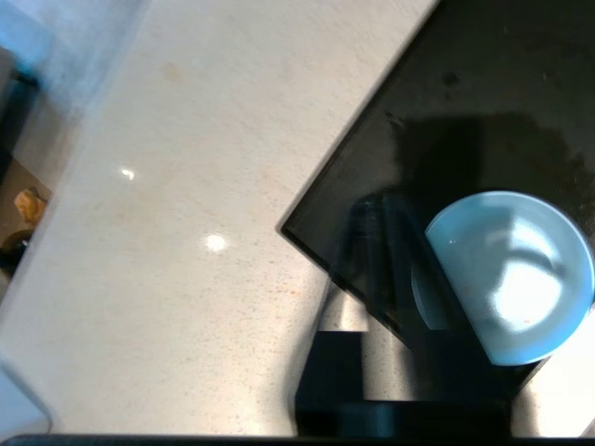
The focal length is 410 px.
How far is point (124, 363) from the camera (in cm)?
46.2
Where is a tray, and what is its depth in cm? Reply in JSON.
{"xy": [505, 75], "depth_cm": 33.9}
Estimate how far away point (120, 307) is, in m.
0.47
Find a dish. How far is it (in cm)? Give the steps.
Pixel: (519, 272)
Edges: (483, 192), (560, 344)
Apparent span = √((560 - 483)² + (344 - 192)²) = 170 px
True span ≈ 12.3 cm
Distance from the camera = focal length × true span / apparent span = 410 × 12.3 / 170 = 29.7 cm
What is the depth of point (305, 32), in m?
0.41
